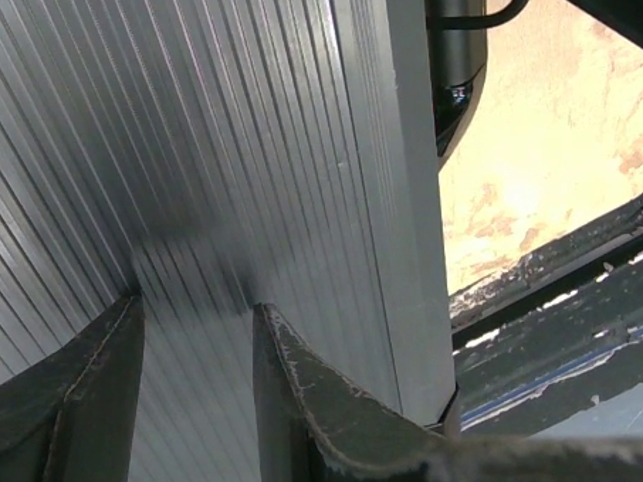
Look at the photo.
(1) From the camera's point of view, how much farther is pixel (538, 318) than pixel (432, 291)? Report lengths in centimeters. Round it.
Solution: Just about 19 centimeters.
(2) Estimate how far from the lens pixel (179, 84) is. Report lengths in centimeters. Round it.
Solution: Roughly 12 centimeters.
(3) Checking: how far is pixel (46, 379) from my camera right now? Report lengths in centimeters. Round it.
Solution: Around 9 centimeters.
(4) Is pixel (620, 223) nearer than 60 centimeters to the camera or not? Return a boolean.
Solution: True
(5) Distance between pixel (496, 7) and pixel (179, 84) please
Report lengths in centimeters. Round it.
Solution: approx 16 centimeters
